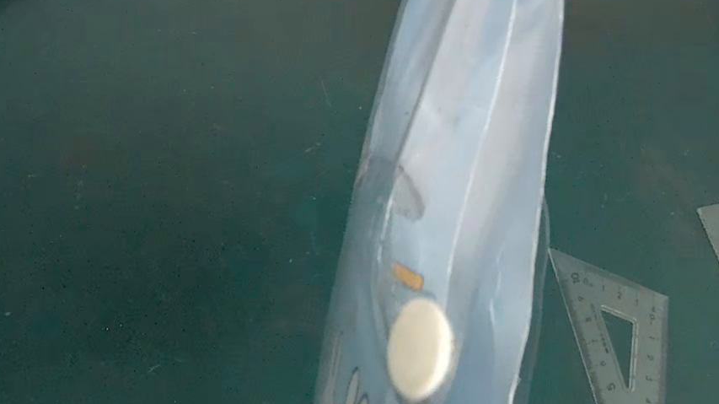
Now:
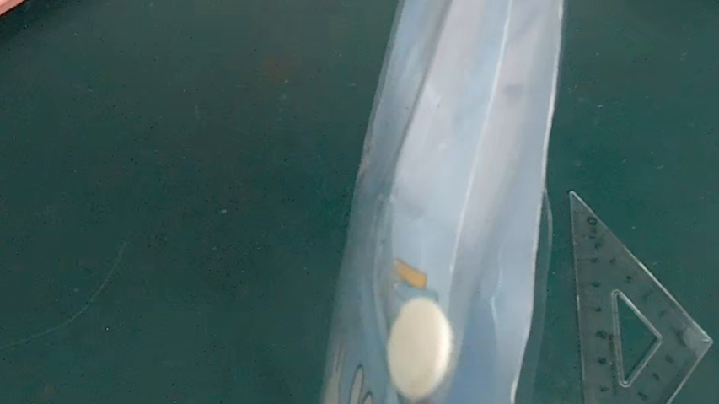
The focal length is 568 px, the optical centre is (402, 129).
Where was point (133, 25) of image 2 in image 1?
out of view
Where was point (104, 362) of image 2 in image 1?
out of view
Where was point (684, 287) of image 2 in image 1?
hidden
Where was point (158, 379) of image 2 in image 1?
out of view
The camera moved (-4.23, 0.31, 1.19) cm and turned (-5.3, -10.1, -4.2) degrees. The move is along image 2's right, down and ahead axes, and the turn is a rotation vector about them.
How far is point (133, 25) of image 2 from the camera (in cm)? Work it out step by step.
Match in image 1: out of view, so can't triangulate
Depth by eye: about 26.3 cm
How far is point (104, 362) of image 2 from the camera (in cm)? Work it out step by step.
Match in image 1: out of view, so can't triangulate
Depth by eye: about 21.5 cm
